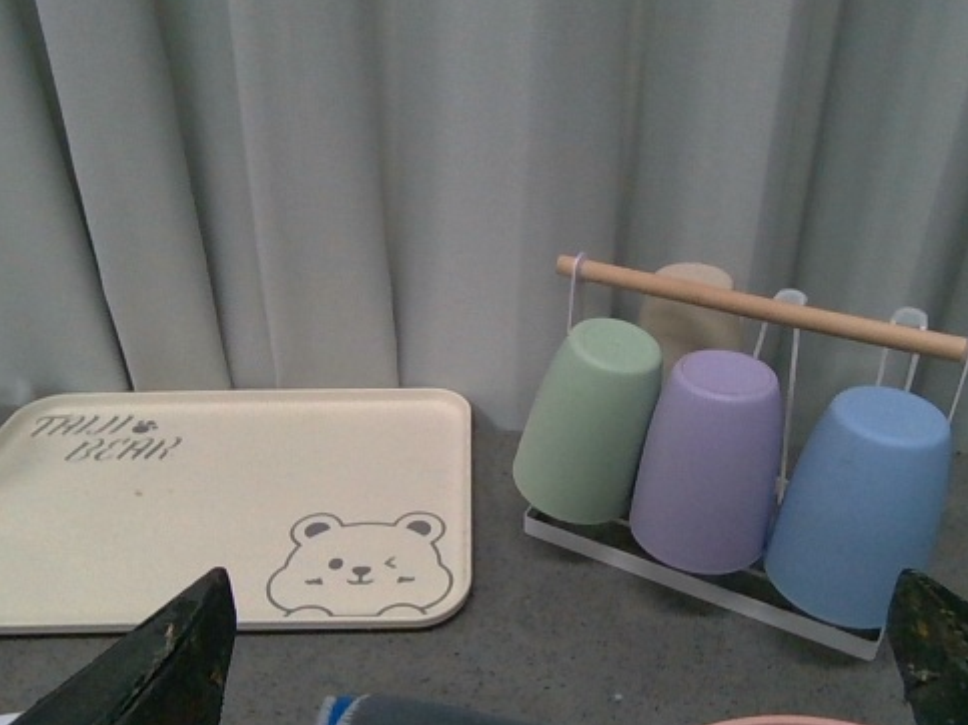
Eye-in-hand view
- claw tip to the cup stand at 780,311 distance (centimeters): 40.8
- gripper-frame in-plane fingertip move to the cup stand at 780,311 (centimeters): right 16.6 and down 11.3
